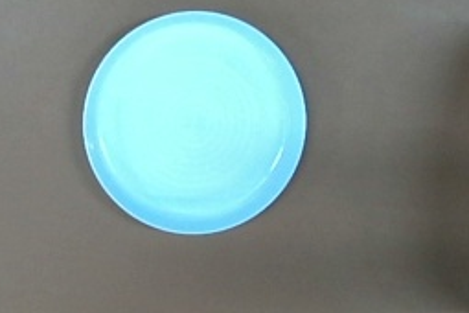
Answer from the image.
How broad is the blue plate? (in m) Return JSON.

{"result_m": 0.187}

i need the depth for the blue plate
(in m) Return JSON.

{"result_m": 0.608}

